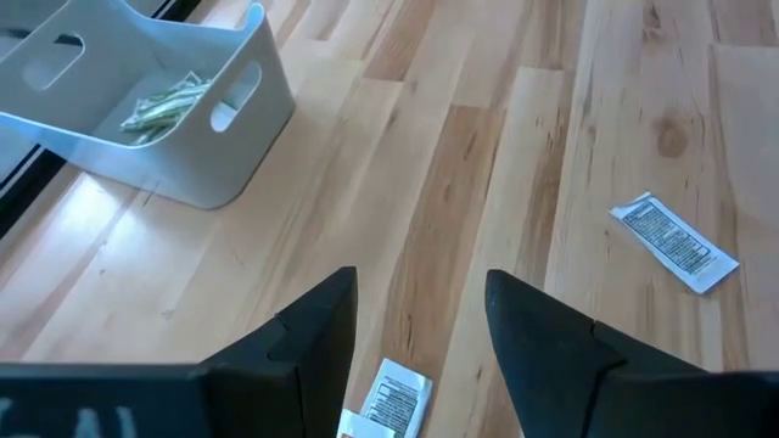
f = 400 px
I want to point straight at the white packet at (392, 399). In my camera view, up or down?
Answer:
Down.
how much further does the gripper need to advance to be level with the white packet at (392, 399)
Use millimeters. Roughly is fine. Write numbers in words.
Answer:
Sixty-nine millimetres.
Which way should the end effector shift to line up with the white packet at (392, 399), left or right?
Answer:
Left.
